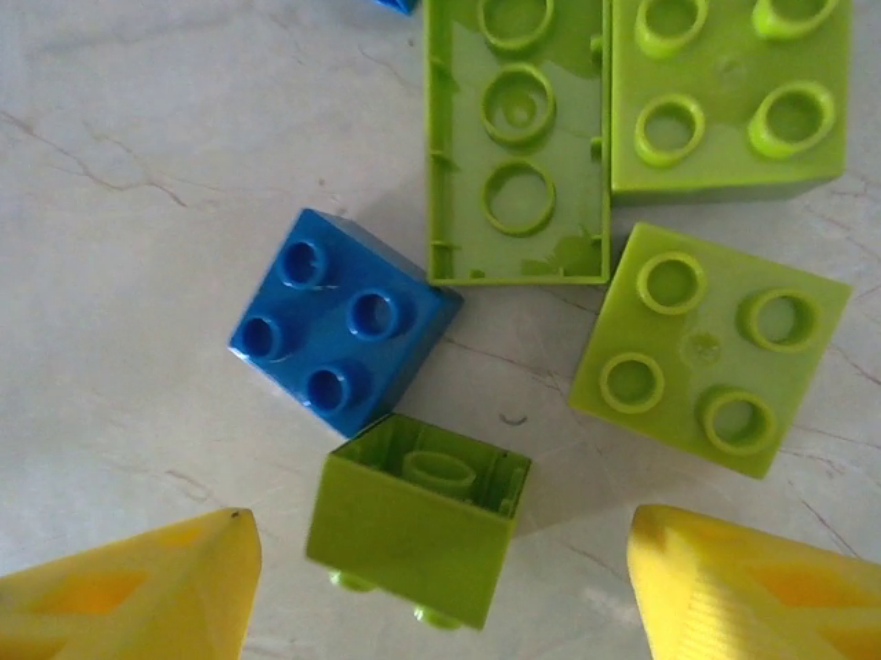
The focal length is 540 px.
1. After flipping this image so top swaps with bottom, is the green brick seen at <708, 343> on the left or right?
Right
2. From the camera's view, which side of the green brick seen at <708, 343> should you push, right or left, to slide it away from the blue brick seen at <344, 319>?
Left
